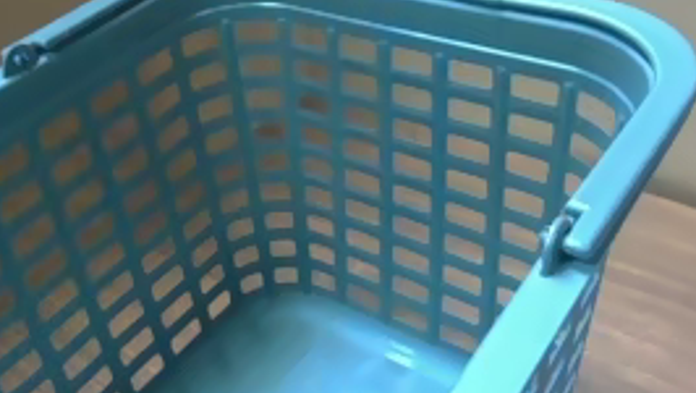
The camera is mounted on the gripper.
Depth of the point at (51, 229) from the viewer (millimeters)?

about 450 mm

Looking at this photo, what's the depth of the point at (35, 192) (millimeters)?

about 439 mm

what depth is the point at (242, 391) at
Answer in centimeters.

about 55.4 cm

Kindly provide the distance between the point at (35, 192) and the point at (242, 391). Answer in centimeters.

about 19.5 cm

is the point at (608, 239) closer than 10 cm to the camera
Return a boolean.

false

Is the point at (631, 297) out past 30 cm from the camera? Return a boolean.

true

